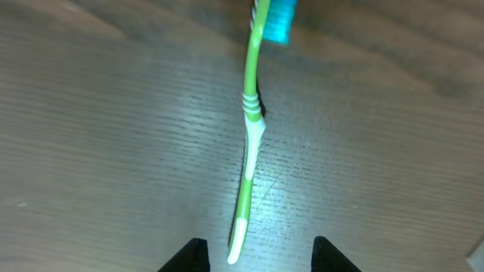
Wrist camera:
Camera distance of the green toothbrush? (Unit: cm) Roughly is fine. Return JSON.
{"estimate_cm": 12}

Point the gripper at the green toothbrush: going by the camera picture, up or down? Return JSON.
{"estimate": "up"}

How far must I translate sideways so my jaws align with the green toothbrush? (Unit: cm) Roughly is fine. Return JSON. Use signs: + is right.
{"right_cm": 1}

